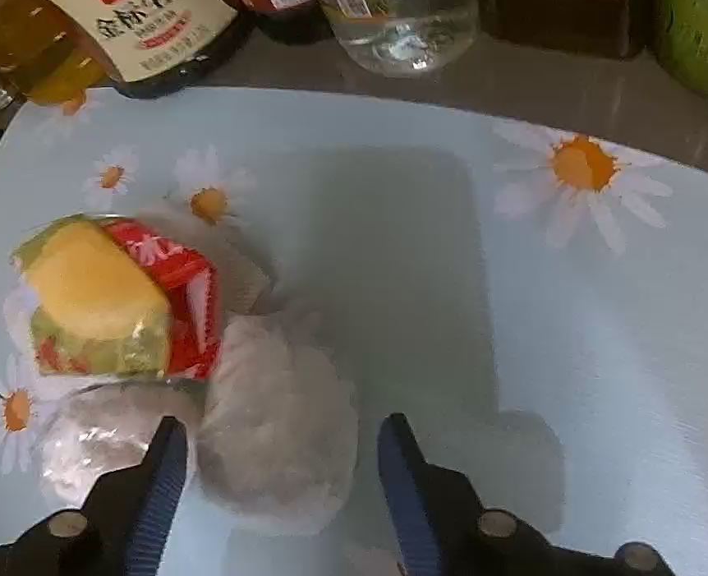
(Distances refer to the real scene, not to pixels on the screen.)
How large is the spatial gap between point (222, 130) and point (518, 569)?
0.214 metres

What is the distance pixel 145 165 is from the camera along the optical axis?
233 millimetres

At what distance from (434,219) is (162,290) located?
9.4 cm

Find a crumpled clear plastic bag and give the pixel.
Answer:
[284,444]

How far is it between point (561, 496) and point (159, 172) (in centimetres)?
21.5

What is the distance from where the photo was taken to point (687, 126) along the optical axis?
0.508 ft

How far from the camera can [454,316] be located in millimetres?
157

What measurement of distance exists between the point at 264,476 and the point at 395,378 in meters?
0.055

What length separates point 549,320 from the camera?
0.483 ft

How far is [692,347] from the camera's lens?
12.9cm

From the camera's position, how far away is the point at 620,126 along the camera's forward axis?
0.164 m

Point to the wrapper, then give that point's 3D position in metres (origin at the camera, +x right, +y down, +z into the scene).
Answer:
(120, 300), at (-0.062, 0.003, 0.124)

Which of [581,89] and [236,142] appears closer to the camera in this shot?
[581,89]

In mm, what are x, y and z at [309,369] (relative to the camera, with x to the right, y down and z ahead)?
(-11, 21, 129)

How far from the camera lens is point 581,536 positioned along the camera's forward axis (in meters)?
0.119

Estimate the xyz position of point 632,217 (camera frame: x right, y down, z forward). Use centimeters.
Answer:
(9.5, -2.4, 15.0)

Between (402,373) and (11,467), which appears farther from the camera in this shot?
(11,467)

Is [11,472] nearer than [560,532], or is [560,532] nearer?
[560,532]

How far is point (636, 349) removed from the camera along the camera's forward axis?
0.135 meters
